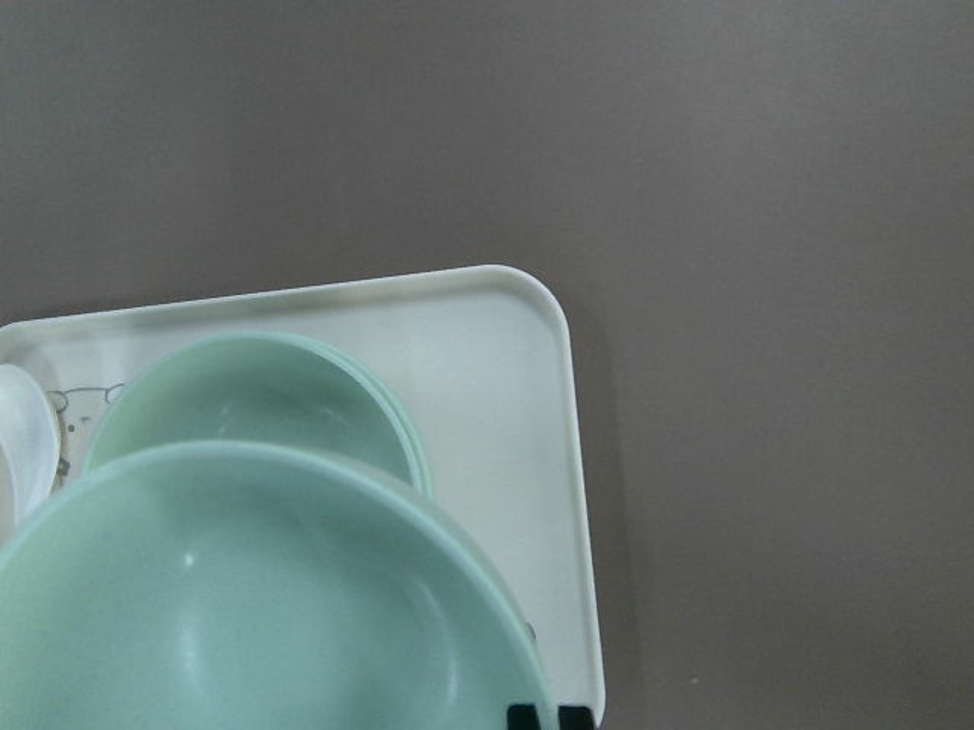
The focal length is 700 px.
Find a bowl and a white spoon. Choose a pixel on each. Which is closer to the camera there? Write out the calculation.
Bowl: at (241, 387), depth ≈ 29.8 cm
White spoon: at (28, 422), depth ≈ 35.0 cm
Comparison: 29.8 < 35.0
Answer: bowl
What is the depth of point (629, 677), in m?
0.311
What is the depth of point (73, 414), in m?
0.358
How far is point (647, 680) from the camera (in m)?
0.309
